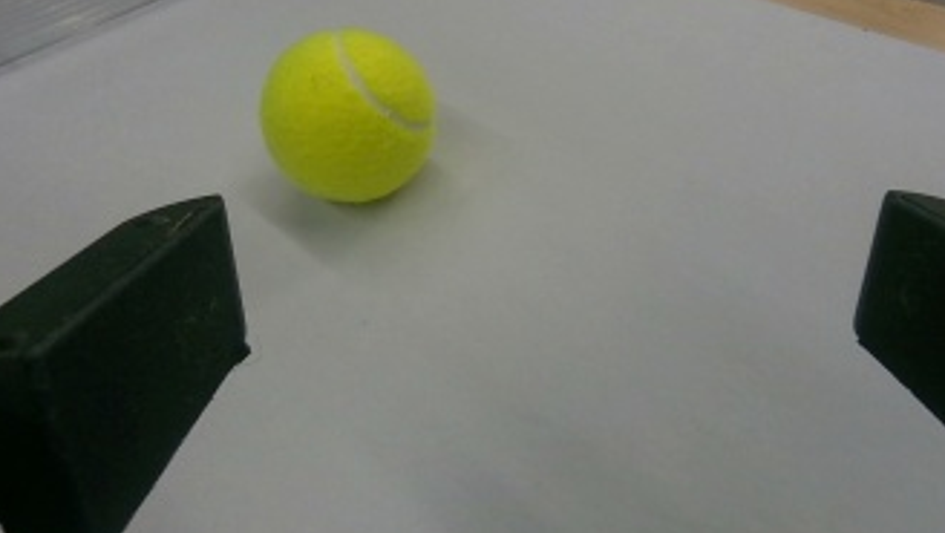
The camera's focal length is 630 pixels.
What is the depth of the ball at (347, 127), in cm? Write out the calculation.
Physical span ≈ 6.3 cm
Endpoints: (347, 30), (347, 203)
Apparent span = 203 - 30 = 173 px
Distance from the camera = focal length × physical span / apparent span = 630 × 6.3 / 173 = 22.9 cm
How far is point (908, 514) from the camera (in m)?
0.168
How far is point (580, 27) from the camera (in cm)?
35.8
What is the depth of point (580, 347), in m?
0.210
